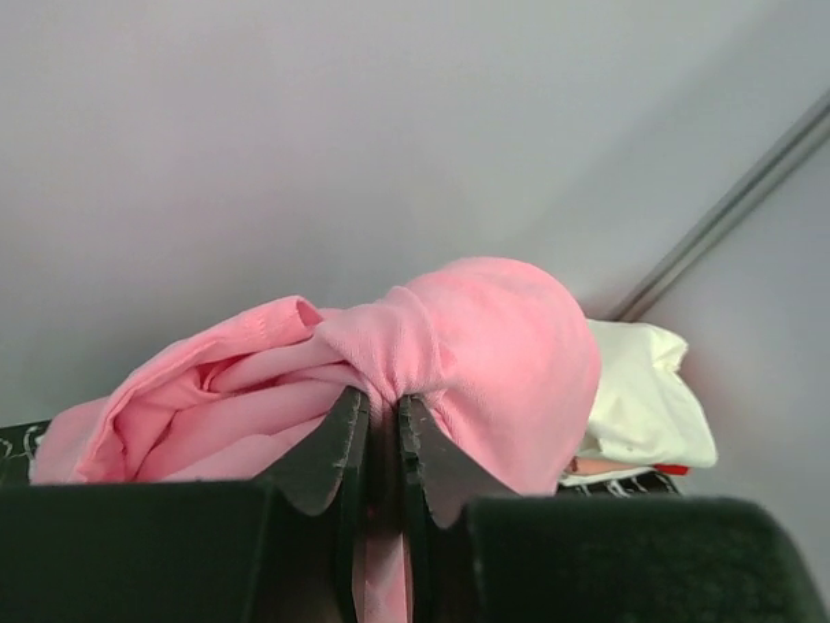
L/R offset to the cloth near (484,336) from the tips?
right: 2.8 cm
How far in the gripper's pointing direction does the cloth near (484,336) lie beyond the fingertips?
about 1.9 cm
